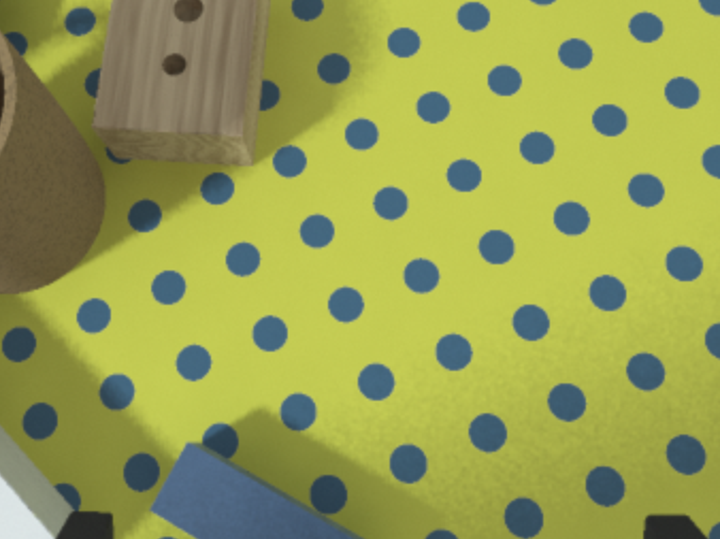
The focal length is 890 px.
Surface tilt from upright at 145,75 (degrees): 90 deg
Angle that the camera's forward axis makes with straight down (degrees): 11 deg
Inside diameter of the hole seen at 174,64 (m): 0.009 meters
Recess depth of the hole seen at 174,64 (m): 0.015 meters
